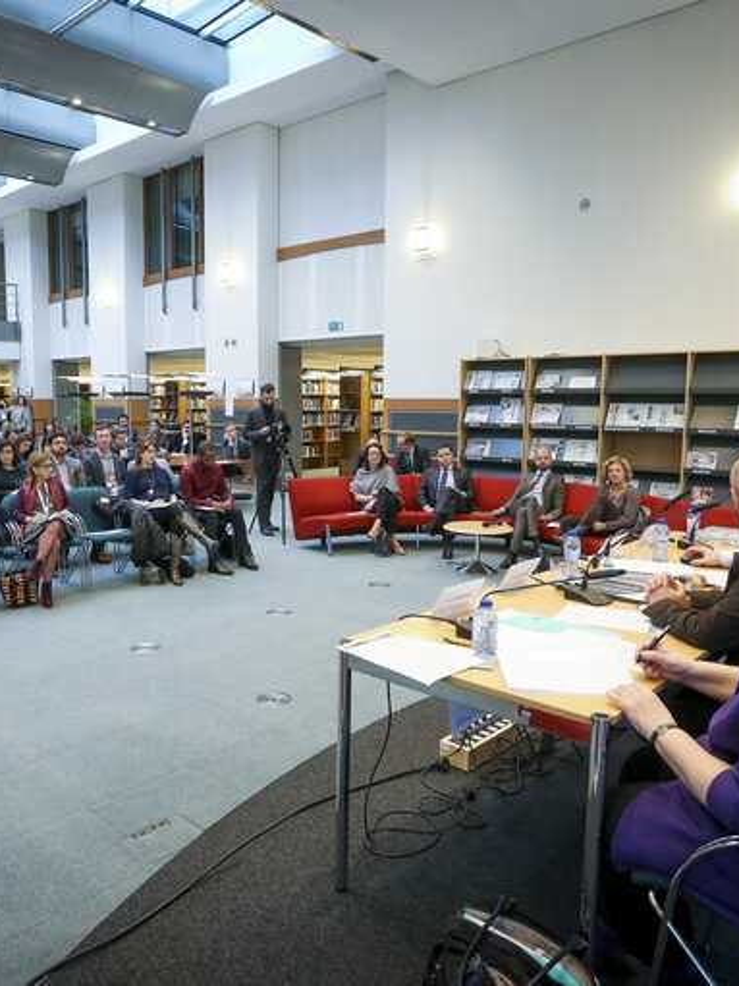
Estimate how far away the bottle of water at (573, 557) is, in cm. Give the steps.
Endpoints: (572, 530), (572, 578)
Physical size: about 19.8 cm
Size in the image = 578 - 530 = 48 px
Focal length: about 730 px
Depth = focal length * physical size / size in the image = 730 * 19.8 / 48 = 301.1 cm
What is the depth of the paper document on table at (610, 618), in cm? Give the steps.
Endpoints: (555, 614), (652, 625)
Physical size: about 32.1 cm
Size in the image = sqrt((652 - 555)^2 + (625 - 614)^2) = 98 px
Depth = focal length * physical size / size in the image = 730 * 32.1 / 98 = 239.1 cm
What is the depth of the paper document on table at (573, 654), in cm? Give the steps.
Endpoints: (494, 652), (633, 662)
Physical size: about 38.8 cm
Size in the image = sqrt((633 - 494)^2 + (662 - 652)^2) = 139 px
Depth = focal length * physical size / size in the image = 730 * 38.8 / 139 = 203.8 cm
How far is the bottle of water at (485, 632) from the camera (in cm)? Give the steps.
Endpoints: (485, 598), (483, 658)
Physical size: about 16.9 cm
Size in the image = sqrt((485 - 483)^2 + (658 - 598)^2) = 60 px
Depth = focal length * physical size / size in the image = 730 * 16.9 / 60 = 205.6 cm
